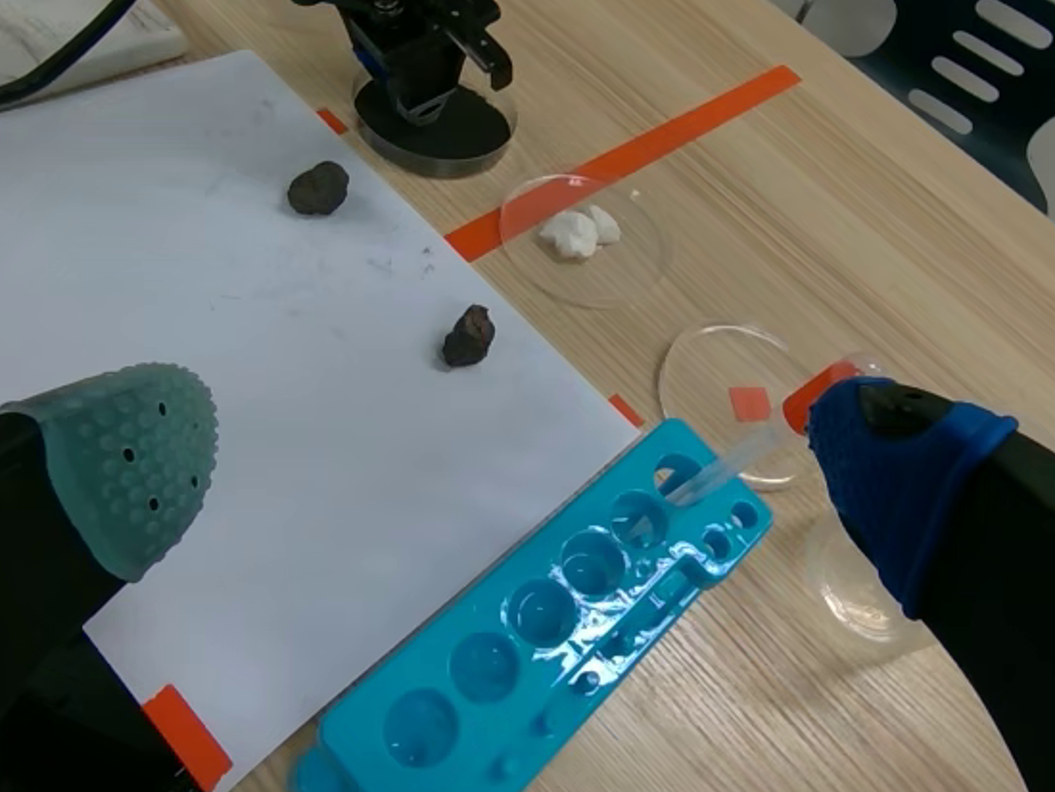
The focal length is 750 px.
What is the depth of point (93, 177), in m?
0.332
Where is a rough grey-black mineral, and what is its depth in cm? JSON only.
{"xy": [319, 190], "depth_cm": 34.3}
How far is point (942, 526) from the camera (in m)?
0.090
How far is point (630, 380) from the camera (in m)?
0.358
